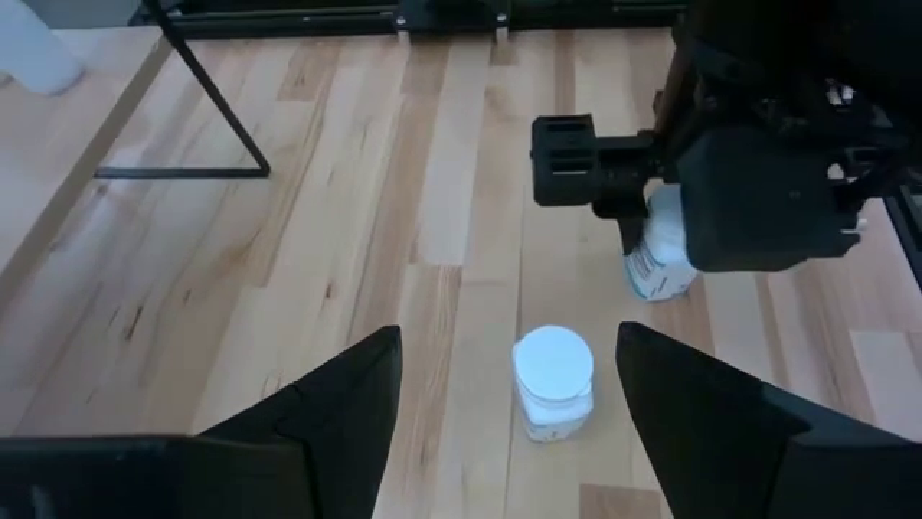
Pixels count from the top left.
Depth-wise, along the approach, the white bottle at (x=555, y=378) lies in front of the fingers by 102 mm.
Viewed through the wrist-mounted camera, the white bottle at (x=555, y=378) is displaced vertically from the gripper's boresight by 77 mm down.
The side offset from the fingertips to the white bottle at (x=555, y=378) works out to 34 mm to the right.
